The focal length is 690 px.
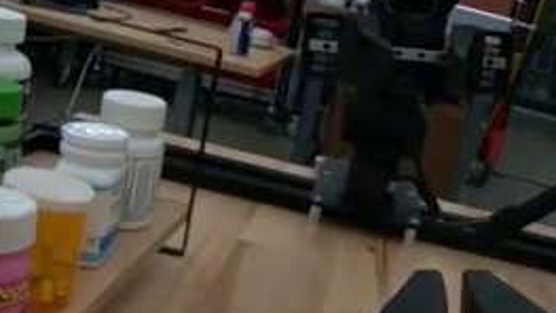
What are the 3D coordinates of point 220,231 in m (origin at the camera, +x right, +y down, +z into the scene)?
(-0.052, 0.073, 0.676)

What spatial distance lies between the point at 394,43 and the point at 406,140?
170mm

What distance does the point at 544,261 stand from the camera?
741 millimetres

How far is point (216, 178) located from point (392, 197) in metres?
0.20

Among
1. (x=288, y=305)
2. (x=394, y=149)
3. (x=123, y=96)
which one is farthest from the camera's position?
(x=394, y=149)

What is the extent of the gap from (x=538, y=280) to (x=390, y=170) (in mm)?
202

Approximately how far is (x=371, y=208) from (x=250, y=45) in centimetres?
147.3

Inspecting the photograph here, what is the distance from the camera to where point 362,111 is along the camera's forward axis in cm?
72.8

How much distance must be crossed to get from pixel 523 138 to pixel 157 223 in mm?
4746

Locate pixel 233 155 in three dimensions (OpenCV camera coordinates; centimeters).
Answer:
(-5.2, -0.1, 88.8)

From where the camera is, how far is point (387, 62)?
534mm

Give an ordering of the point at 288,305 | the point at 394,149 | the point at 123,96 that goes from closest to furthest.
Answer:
the point at 123,96
the point at 288,305
the point at 394,149

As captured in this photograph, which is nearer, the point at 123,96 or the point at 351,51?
the point at 123,96

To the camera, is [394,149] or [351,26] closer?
[351,26]

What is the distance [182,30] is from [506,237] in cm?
170.8

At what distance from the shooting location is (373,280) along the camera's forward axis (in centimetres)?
62.9

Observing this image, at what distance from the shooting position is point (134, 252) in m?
0.49

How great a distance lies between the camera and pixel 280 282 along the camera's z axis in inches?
23.47

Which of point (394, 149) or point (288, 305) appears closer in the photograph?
point (288, 305)

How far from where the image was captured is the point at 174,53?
6.310 feet

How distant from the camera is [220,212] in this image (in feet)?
2.38

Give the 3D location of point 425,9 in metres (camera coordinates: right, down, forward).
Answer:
(0.130, -0.128, 0.590)

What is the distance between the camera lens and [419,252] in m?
0.72
